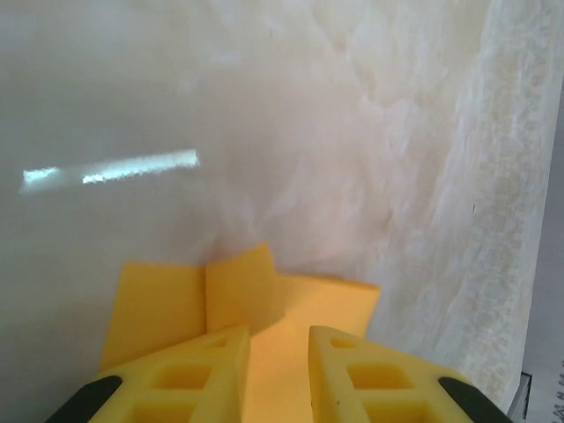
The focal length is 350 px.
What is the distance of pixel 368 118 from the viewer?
0.122 m

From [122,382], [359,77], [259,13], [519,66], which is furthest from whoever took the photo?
[519,66]

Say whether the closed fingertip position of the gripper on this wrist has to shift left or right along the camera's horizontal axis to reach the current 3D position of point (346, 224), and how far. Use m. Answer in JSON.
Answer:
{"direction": "right", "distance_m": 0.024}

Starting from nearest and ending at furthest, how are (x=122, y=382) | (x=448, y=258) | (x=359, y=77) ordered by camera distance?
(x=122, y=382), (x=359, y=77), (x=448, y=258)

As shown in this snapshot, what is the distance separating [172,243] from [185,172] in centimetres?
1.6

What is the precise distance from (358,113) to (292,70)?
0.034 meters

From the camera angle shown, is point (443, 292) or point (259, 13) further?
point (443, 292)

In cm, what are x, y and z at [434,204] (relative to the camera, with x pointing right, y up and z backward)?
(8.1, 0.5, -17.8)

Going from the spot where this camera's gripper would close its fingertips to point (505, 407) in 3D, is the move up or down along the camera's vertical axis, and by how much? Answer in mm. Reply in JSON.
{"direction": "down", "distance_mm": 212}

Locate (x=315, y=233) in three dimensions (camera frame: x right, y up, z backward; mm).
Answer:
(12, -6, -111)

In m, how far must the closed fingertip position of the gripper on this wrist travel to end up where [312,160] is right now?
0.052

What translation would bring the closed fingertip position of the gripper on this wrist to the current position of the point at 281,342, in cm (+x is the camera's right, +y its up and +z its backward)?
(0.1, -0.5, -1.2)

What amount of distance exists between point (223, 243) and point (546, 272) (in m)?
0.596

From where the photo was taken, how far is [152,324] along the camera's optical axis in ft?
0.248

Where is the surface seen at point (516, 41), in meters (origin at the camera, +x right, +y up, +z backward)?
(0.165, 0.118, -0.235)

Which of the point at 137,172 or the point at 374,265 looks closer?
the point at 137,172

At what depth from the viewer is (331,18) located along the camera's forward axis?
100 mm

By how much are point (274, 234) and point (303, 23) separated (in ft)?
0.190

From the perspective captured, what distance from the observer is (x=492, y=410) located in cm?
5.4

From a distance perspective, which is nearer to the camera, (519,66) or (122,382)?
(122,382)

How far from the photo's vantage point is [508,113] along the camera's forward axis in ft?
0.815

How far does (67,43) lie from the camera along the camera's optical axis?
0.185 feet

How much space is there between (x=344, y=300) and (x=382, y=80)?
0.265 feet

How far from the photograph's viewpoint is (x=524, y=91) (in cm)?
27.0

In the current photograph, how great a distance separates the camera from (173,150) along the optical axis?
2.85 inches

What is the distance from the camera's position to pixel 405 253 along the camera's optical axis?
161 millimetres
